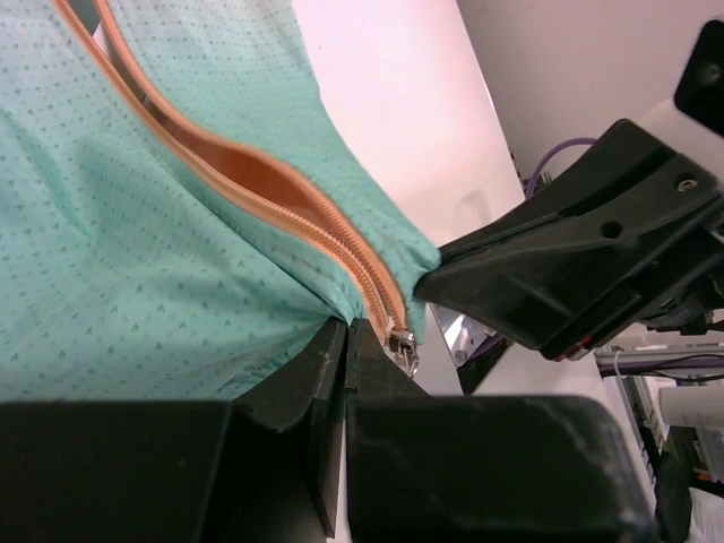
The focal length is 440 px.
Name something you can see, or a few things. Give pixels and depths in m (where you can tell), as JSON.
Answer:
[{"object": "teal hem", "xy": [226, 307], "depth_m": 0.169}, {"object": "metal zipper slider", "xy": [403, 348]}]

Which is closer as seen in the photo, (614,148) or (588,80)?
(614,148)

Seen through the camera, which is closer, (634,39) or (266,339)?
(266,339)

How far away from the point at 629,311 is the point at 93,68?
0.294 meters

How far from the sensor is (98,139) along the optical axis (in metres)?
0.218

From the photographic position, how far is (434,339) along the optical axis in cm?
41.9

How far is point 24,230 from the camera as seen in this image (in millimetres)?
191

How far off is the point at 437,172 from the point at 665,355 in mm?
461

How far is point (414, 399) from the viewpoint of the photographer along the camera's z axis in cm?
3.5

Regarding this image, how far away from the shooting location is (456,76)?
565 mm

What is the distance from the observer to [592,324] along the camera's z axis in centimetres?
20.1

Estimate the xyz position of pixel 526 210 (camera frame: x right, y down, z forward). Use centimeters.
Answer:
(6.8, -2.8, 19.2)

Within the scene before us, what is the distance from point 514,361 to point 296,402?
1.591ft

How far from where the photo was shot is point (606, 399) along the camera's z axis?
2.287ft

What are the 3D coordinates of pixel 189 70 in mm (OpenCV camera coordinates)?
(-112, -127, 269)

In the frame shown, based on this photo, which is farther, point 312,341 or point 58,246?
point 58,246

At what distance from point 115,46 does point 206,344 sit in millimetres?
187

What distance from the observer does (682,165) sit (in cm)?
17.1
